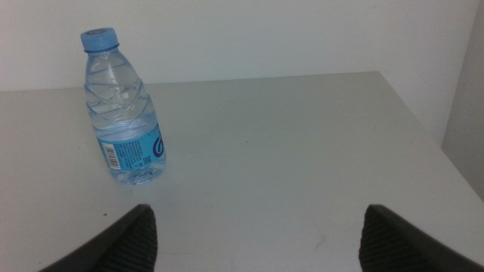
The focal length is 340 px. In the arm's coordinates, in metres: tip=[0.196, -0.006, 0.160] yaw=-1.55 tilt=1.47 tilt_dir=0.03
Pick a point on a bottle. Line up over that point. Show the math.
Bottle: pixel (119, 104)
Spot straight below the gripper: below the image
Gap right in the image ≈ -0.128 m
Gap up in the image ≈ 0.223 m
Image right, in the arm's axes = (cos(yaw), sin(yaw)) = (cos(-1.55), sin(-1.55)) = (0.021, -1.000)
Image up, in the arm's axes = (-sin(yaw), cos(yaw)) = (1.000, 0.021)
Move = gap right · image right + gap up · image up = -0.128 · (0.021, -1.000) + 0.223 · (1.000, 0.021) = (0.220, 0.133) m
Target = tip + move = (0.196, -0.006) + (0.220, 0.133) = (0.416, 0.127) m
Length of the move = √(0.220² + 0.133²) = 0.257 m
Lined up before the move (within 0.02 m)? 0.257 ≥ 0.02, so no
